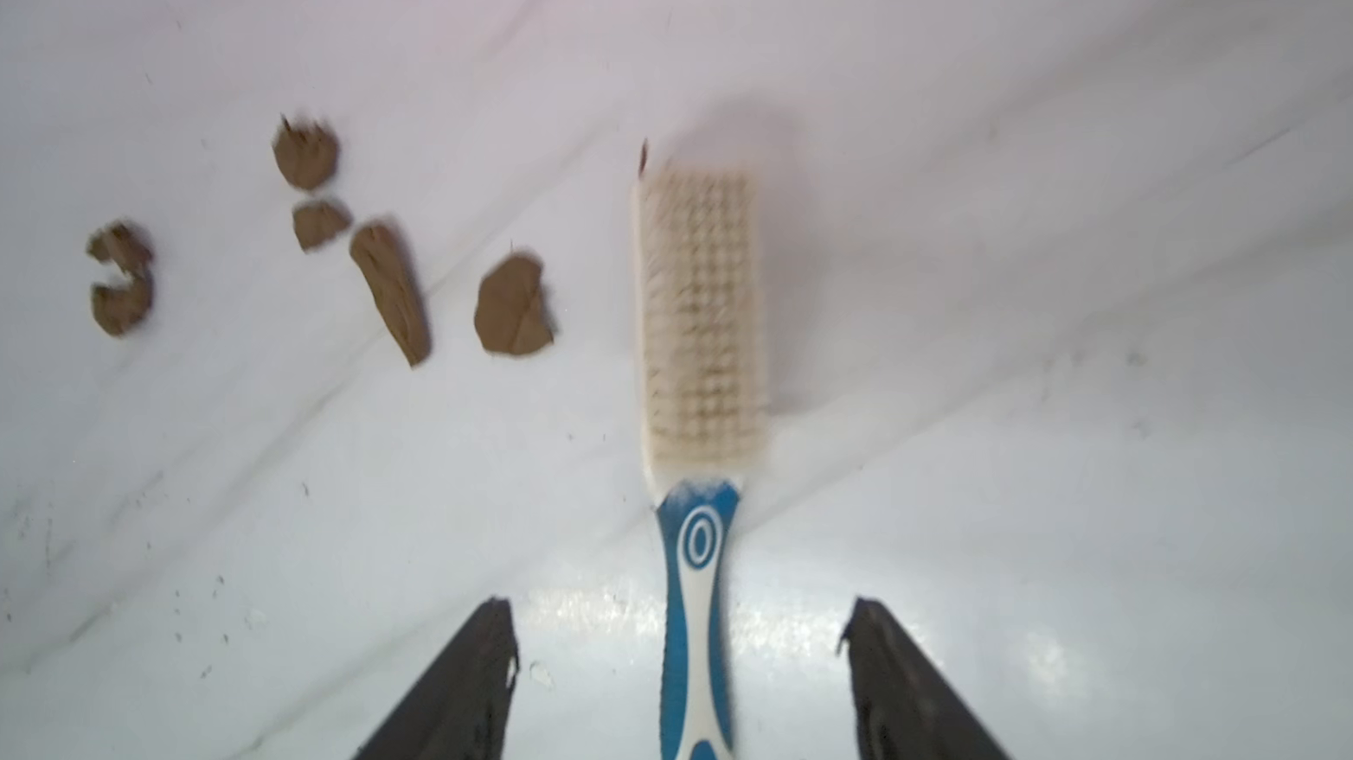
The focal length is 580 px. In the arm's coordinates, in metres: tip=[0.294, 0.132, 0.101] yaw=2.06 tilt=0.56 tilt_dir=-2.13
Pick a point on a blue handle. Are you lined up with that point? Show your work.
Blue handle: at (698, 510)
Spot straight below the gripper: (766, 492)
Gap right in the picture ≈ -0.020 m
Gap up in the picture ≈ -0.005 m
Picture right, in the arm's axes = (cos(yaw), sin(yaw)) = (cos(2.06), sin(2.06)) = (-0.470, 0.883)
Picture up, in the arm's axes = (-sin(yaw), cos(yaw)) = (-0.883, -0.470)
Move = gap right × picture right + gap up × picture up = -0.020 × (-0.470, 0.883) + (-0.005) × (-0.883, -0.470) = (0.014, -0.015) m
Target = tip + move = (0.294, 0.132) + (0.014, -0.015) = (0.308, 0.117) m
Length of the move = √(0.014² + (-0.015)²) = 0.021 m
Lined up (within 0.02 m)? 0.021 ≥ 0.02, so no
